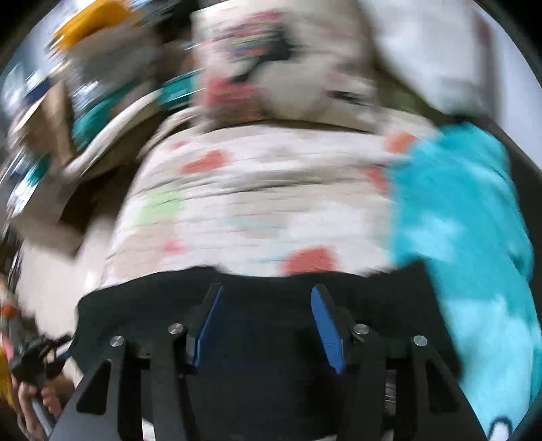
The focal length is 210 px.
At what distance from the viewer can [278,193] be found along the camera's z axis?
28.5cm

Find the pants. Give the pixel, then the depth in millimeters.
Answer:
(264, 326), 159 millimeters

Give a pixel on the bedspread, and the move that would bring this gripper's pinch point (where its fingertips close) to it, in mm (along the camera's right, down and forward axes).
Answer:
[244, 204], offset (-35, -77, 158)

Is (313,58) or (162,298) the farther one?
(313,58)

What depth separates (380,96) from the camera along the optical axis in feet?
1.102

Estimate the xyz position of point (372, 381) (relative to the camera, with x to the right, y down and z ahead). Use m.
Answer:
(0.031, 0.044, 0.045)

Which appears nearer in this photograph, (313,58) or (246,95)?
(313,58)

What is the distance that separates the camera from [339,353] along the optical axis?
6.4 cm

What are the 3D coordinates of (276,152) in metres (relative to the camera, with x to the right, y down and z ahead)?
(0.013, -0.132, 0.325)

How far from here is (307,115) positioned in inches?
12.54

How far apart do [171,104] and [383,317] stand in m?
0.601

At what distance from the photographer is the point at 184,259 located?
258mm

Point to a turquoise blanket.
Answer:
(464,231)

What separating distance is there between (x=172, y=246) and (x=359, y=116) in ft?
1.190

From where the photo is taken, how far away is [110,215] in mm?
890

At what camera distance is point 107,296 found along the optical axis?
21.4cm

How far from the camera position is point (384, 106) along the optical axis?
1.103 ft

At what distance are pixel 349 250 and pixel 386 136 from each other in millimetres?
233

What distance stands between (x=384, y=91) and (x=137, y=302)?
590mm

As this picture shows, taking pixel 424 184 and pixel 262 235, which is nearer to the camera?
pixel 424 184
